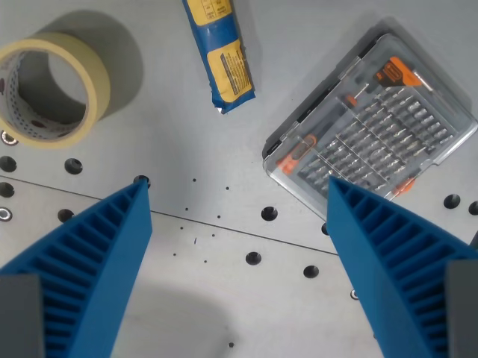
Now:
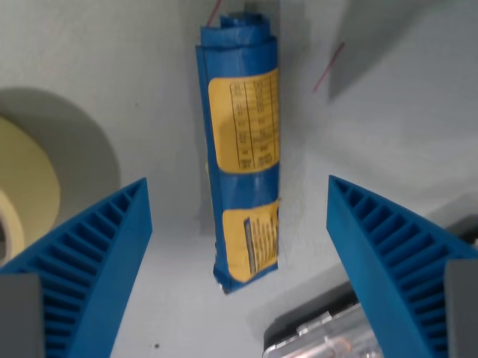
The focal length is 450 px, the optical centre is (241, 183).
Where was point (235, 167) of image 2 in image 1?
[205, 19]
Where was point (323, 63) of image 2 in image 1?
out of view
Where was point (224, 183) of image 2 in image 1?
[202, 33]
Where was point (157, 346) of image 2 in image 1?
[194, 180]
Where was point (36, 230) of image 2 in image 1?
[100, 90]
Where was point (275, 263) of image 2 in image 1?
[251, 90]
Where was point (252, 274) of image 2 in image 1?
[236, 95]
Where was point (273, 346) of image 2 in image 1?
[268, 155]
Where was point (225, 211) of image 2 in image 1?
[207, 53]
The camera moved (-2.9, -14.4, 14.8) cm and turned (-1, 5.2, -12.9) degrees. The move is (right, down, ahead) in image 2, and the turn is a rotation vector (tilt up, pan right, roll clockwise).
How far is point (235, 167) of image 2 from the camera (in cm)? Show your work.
Match in image 1: (205, 19)
Lens distortion: small
With the camera's turn undone = (205, 19) rotated by (1, -5.2, 12.9) degrees = (203, 0)
Parallax in y = 0 − 167 = -167 px
Pixels from centre = 0 − 183 = -183 px
Depth = (focal length × move down − pixels from centre × move ahead) ÷ parallax = (450 × (-14.4) − (-183) × 14.8) ÷ (-167) = (-6480 − (-2708.4)) ÷ (-167) = -3771.6 ÷ (-167) = 22.6 cm
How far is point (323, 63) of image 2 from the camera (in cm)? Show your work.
Match in image 1: out of view, so can't triangulate
Estimated depth ≈ 23.6 cm
